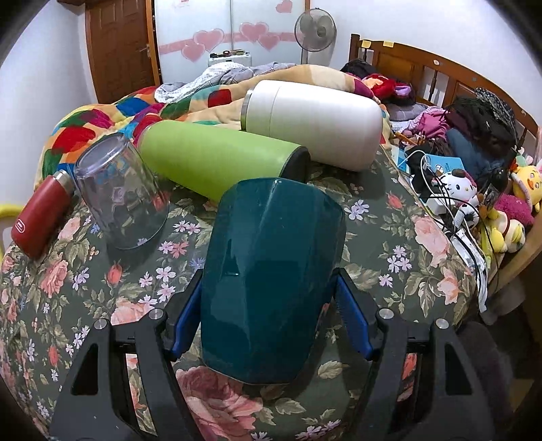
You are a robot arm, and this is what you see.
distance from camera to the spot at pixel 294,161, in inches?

It's roughly 5.3 inches from the lens.

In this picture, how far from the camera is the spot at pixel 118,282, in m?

0.131 meters, roughly.

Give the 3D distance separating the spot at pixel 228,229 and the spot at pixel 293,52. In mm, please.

2292 millimeters

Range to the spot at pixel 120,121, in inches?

Maybe 23.4 inches.

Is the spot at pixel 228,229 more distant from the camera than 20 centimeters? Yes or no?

No

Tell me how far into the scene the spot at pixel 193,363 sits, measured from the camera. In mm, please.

Depth: 100 millimeters.

